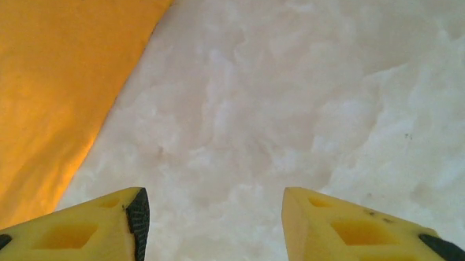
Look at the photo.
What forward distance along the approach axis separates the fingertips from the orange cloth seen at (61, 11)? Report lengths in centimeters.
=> 21.4
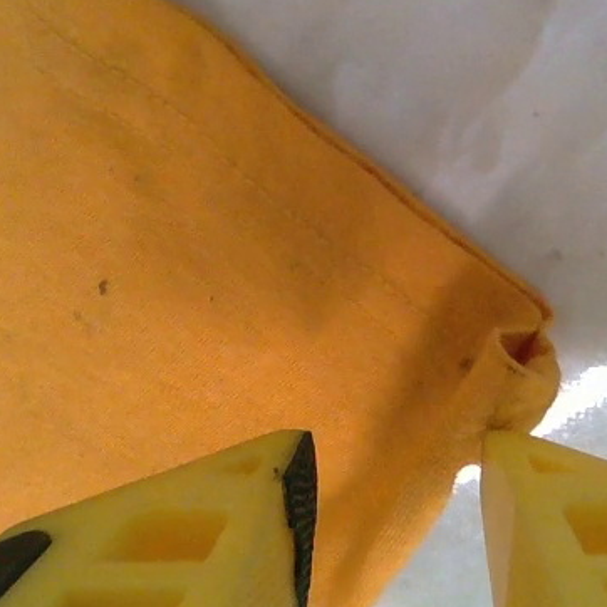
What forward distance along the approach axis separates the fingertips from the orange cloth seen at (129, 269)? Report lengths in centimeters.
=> 3.4
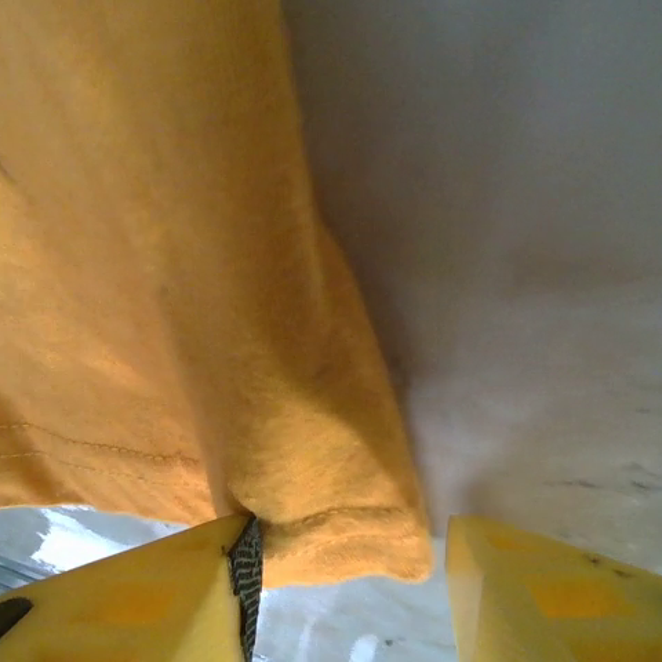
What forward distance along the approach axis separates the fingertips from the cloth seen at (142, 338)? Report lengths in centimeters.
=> 1.3
